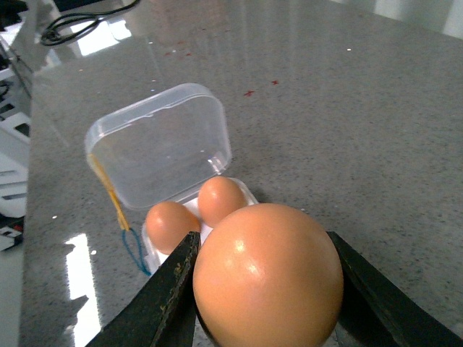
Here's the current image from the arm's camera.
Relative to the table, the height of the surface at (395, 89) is 0 centimetres.
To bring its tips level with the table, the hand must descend 14 centimetres.
